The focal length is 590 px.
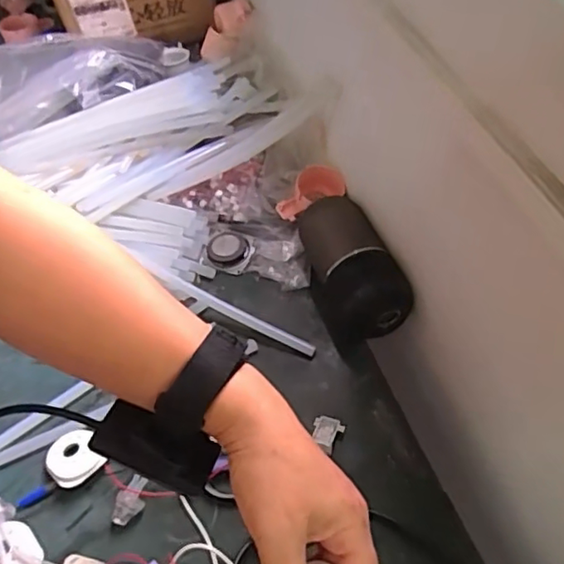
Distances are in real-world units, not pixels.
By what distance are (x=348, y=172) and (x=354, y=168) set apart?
0.010m

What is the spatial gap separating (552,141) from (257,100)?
517 millimetres

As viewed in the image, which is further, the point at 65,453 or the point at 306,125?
the point at 306,125

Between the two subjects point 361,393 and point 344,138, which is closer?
point 361,393

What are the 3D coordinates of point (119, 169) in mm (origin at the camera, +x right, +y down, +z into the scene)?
(-192, -139, 750)

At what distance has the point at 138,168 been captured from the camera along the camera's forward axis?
752 millimetres

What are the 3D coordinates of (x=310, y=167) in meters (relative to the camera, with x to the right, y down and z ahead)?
(0.040, -0.141, 0.723)

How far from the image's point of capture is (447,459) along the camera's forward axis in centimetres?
60.6

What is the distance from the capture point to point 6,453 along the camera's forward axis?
0.584 metres

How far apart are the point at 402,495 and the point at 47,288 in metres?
0.366

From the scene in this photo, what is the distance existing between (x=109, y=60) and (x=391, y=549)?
71.2cm

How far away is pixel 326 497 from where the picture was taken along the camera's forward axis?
0.308 meters

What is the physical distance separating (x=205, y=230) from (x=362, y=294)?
23.3 cm

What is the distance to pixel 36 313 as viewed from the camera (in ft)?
1.056

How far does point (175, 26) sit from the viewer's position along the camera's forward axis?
95.0cm

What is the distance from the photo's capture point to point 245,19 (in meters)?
0.849

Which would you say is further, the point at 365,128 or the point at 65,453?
the point at 365,128

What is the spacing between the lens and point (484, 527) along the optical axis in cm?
57.4

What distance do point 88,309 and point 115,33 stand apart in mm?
751

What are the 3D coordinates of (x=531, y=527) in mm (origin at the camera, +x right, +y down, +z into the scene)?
(228, 221, 515)

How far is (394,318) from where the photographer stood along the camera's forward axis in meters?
0.596

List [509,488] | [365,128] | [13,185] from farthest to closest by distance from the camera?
1. [365,128]
2. [509,488]
3. [13,185]

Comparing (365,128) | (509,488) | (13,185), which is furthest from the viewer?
(365,128)
